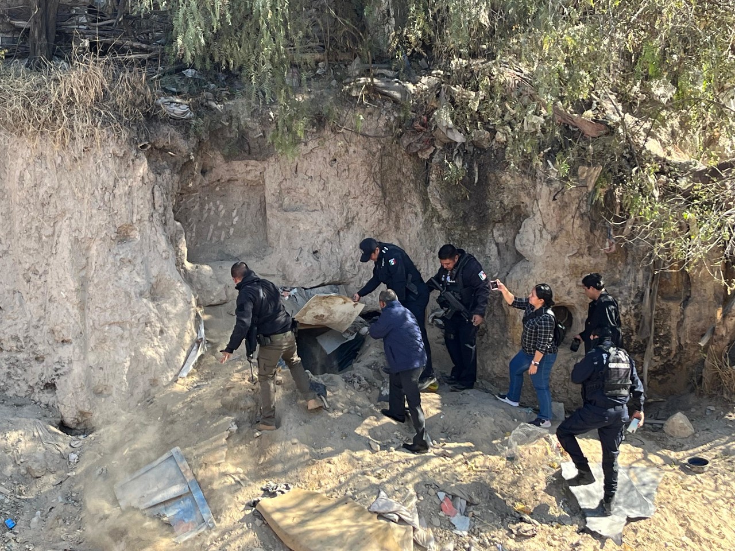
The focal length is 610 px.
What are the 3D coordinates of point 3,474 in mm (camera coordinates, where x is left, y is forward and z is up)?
(3249, 5418, -1774)

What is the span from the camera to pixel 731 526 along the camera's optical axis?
17.5 feet

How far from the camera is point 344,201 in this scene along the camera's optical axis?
794 cm

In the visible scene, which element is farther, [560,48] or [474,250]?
[474,250]

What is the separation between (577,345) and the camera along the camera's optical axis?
261 inches

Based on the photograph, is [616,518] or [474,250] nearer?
[616,518]

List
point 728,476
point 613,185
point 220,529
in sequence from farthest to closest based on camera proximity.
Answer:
point 613,185 → point 728,476 → point 220,529

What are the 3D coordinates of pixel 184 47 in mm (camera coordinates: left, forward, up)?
(2178, 7211, 2703)

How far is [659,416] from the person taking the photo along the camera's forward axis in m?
7.28

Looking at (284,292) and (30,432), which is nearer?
(30,432)

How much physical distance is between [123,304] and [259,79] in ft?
9.78

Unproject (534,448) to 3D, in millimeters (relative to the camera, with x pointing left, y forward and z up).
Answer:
(-1627, 5906, -1683)

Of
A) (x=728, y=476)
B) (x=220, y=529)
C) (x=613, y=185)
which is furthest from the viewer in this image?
(x=613, y=185)

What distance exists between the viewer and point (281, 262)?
309 inches

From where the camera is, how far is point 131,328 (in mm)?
6336

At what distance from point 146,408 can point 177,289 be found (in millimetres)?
1320

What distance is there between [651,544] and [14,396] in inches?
245

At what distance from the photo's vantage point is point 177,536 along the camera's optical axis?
16.1ft

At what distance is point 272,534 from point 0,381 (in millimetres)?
3479

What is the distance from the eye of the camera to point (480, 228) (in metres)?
7.84

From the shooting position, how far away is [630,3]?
20.9 ft

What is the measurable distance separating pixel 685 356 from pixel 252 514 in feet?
18.2

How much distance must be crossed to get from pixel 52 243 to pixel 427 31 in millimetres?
4936
